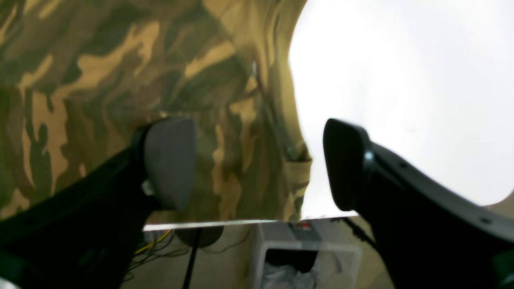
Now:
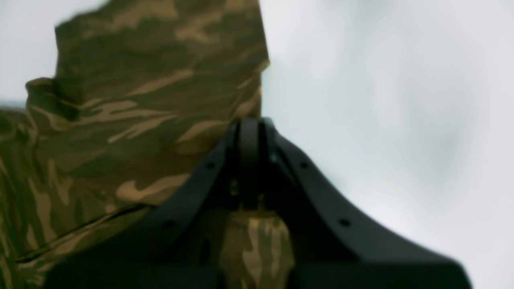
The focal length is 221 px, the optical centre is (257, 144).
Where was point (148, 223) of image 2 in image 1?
on the gripper
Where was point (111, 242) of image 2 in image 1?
on the gripper
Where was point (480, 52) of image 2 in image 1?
out of view
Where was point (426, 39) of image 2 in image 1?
out of view
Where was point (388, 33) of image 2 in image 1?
out of view
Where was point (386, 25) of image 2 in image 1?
out of view
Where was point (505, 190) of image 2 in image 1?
out of view
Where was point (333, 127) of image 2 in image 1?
out of view
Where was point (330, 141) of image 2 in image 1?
out of view
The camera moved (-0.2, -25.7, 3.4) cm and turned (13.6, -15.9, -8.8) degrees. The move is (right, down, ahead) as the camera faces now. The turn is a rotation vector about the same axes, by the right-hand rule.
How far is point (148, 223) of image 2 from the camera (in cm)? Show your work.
Same point in image 1: it moves with the camera, so can't triangulate
Estimated depth ≈ 5.8 cm
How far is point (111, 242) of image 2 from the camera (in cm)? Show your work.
Same point in image 1: it moves with the camera, so can't triangulate
Estimated depth ≈ 5.1 cm
